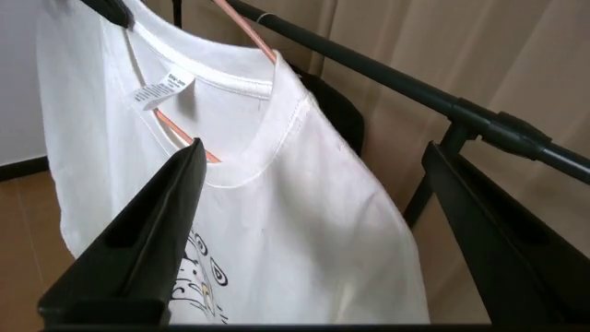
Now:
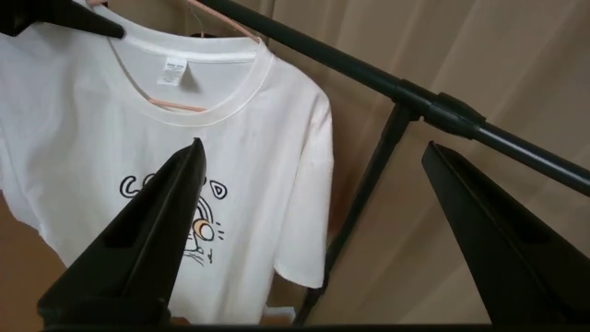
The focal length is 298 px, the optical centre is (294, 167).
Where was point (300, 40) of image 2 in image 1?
[357, 59]
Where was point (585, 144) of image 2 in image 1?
out of view
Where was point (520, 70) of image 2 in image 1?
out of view
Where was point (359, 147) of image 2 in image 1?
[410, 165]
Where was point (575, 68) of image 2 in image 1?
out of view
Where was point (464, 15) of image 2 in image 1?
[529, 32]
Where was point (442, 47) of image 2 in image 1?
[503, 65]
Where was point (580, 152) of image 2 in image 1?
out of view
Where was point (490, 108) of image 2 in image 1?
[562, 130]
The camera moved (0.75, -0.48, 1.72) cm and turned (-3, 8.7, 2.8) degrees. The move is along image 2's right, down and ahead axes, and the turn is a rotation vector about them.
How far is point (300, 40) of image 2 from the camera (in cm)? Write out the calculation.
Same point in image 1: (357, 59)
Lens distortion: small
Corrected for the turn = (357, 59) rotated by (3, -8.7, -2.8) degrees = (306, 41)
Shift in x = 306 - 300 = 6 px, too small to triangulate
Depth ≈ 36.4 cm
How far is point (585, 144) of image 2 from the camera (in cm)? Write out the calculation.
Same point in image 1: out of view, so can't triangulate
Depth ≈ 45.4 cm
